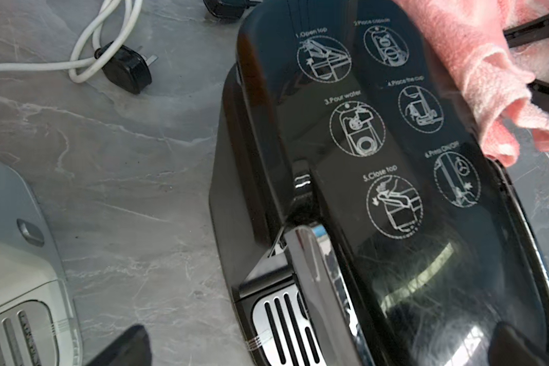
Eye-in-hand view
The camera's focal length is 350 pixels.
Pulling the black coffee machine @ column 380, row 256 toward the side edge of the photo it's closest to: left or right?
right
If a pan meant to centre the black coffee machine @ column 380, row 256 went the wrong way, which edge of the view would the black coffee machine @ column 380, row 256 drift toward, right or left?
right
